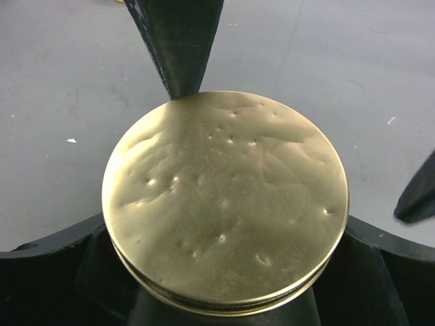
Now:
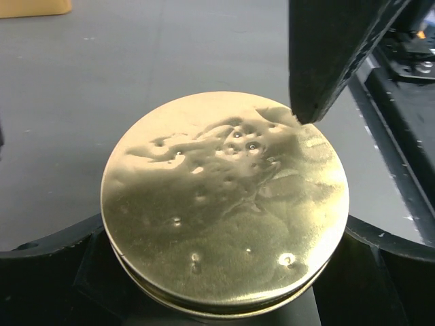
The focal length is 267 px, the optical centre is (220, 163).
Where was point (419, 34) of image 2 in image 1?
out of view
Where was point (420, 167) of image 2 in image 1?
out of view
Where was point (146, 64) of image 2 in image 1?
[282, 54]
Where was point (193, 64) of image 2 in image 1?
[327, 59]
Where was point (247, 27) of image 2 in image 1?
[390, 29]
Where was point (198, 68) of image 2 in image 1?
[332, 64]
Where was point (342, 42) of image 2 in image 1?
moved
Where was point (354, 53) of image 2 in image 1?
moved
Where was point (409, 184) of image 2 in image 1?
out of view
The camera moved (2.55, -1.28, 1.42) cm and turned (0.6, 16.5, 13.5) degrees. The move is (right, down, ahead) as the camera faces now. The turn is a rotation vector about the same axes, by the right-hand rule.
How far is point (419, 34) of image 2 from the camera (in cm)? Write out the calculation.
In image 1: out of view, so can't triangulate
Depth by eye ~ 30.2 cm
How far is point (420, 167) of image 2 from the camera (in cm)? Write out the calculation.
In image 1: out of view, so can't triangulate
Depth by eye ~ 21.0 cm
